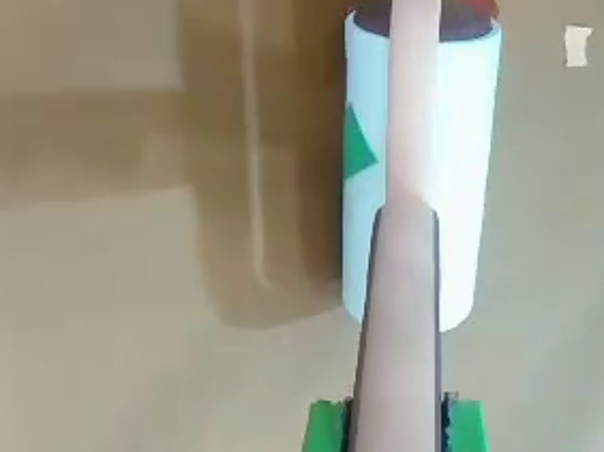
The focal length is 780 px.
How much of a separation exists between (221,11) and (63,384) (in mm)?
108

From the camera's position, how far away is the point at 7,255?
0.177 m

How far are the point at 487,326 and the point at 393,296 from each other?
239mm

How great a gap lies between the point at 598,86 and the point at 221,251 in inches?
9.44

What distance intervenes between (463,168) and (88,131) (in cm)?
10.1

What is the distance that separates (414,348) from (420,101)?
0.209 feet

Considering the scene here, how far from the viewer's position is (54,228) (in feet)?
0.605

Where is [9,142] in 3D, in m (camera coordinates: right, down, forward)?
(-0.066, -0.019, 0.167)

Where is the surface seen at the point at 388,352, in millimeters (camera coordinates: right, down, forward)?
(16, 23, 142)

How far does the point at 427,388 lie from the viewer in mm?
136

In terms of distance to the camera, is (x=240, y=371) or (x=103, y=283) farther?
(x=240, y=371)

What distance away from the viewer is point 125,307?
210mm

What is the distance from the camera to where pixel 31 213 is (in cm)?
17.8

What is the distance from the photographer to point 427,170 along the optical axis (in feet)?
0.598

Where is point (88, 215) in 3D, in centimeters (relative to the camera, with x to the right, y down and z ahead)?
(-5.4, -0.3, 19.0)

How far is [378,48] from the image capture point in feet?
0.659

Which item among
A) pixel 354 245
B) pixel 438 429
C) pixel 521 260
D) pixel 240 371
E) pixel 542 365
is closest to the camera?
pixel 438 429

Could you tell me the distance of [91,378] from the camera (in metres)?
0.210

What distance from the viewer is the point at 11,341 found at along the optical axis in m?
0.187

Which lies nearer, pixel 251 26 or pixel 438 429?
pixel 438 429

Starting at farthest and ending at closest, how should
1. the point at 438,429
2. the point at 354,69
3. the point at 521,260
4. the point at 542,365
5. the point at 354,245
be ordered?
the point at 542,365 > the point at 521,260 > the point at 354,245 > the point at 354,69 > the point at 438,429
